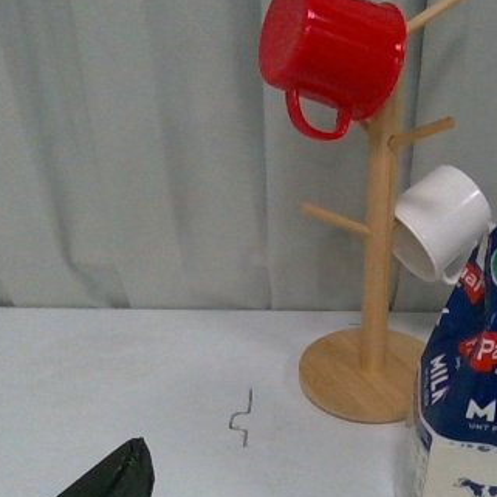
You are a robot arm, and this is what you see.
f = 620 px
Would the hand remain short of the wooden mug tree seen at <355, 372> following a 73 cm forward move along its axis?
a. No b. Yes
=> a. No
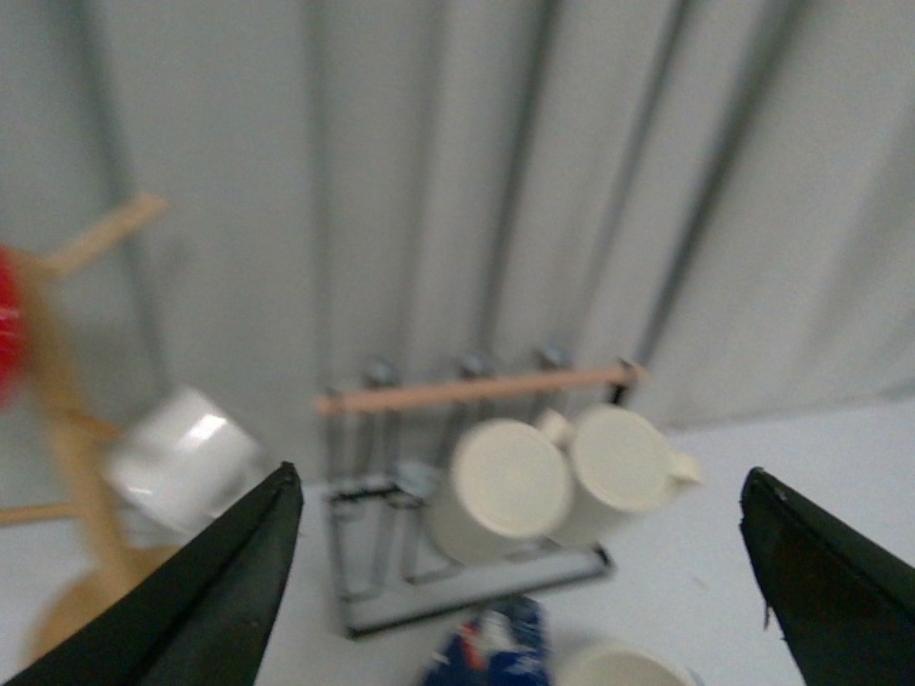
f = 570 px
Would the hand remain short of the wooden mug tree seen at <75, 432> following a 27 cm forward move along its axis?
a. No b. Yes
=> a. No
